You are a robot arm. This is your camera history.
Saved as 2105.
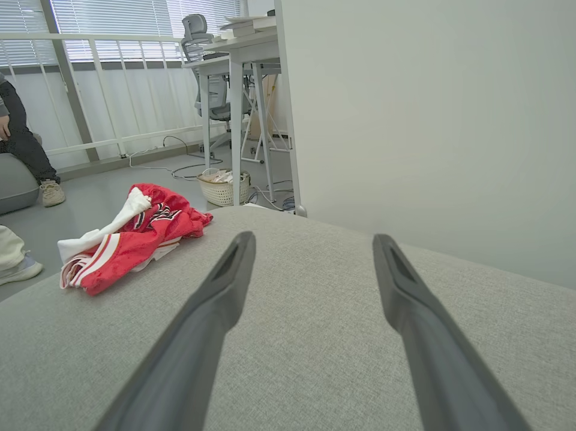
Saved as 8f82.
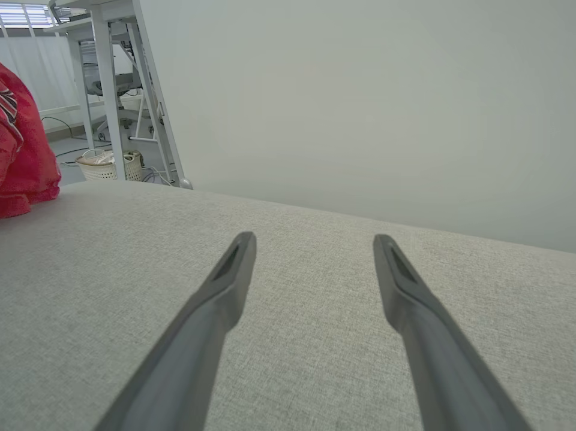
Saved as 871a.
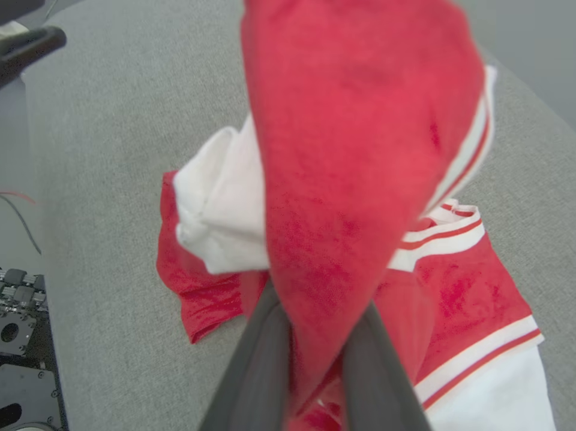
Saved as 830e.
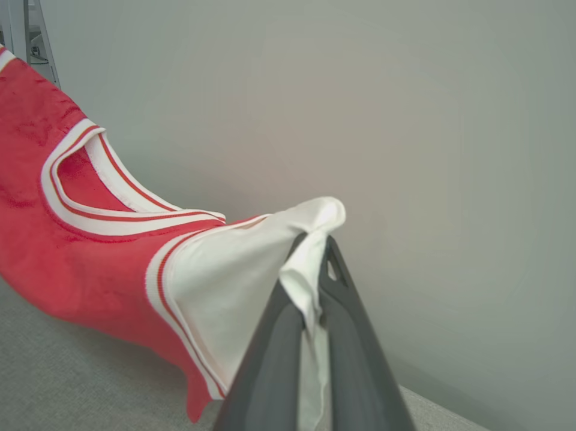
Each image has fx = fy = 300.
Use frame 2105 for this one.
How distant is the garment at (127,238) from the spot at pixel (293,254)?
I get 23.7 centimeters.
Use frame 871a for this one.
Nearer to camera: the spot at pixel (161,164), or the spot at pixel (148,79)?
The spot at pixel (161,164) is closer.
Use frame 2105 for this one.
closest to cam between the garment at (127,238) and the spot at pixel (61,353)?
Going with the spot at pixel (61,353).
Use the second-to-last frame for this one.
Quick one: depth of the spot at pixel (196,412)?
The camera is 18.3 centimeters from the spot at pixel (196,412).
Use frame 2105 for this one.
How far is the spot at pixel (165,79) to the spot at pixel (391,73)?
They're about 294.8 centimeters apart.
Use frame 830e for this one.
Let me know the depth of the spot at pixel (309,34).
About 30.4 centimeters.
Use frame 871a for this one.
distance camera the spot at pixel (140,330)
I'd say 20.7 centimeters.
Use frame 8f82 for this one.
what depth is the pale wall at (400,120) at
The depth is 47.3 centimeters.
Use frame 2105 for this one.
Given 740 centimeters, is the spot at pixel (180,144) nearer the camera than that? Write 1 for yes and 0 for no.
1
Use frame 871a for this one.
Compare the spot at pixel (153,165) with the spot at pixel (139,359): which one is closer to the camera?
The spot at pixel (139,359) is nearer.
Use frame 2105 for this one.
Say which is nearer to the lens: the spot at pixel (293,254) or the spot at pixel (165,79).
The spot at pixel (293,254).
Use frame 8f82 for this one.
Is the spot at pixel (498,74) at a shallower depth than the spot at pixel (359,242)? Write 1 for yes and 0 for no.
0
